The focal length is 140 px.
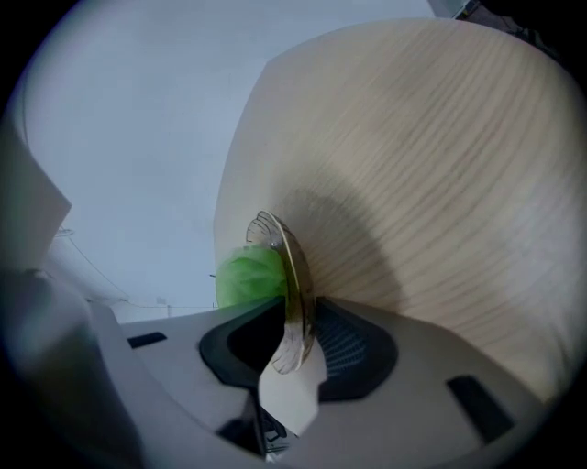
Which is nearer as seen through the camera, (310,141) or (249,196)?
(310,141)

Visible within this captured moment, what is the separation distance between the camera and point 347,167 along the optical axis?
0.085 metres

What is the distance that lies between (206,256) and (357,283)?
1.472 metres

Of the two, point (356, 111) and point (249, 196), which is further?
point (249, 196)

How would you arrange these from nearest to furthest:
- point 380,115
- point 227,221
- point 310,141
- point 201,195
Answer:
point 380,115
point 310,141
point 227,221
point 201,195

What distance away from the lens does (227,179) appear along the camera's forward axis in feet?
1.626

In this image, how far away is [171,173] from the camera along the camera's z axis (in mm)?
534

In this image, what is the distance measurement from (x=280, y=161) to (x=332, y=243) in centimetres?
12.4

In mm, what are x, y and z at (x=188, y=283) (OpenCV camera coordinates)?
(-1330, 624, 1413)

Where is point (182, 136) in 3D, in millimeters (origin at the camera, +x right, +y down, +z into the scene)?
(-496, -426, 434)

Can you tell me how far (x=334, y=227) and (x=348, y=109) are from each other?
0.093 m

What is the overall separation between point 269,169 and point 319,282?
161 mm

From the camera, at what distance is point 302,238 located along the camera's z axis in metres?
0.114

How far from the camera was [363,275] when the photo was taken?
74mm

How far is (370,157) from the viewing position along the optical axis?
2.82 inches

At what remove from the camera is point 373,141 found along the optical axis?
0.223ft

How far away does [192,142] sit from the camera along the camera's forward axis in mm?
473
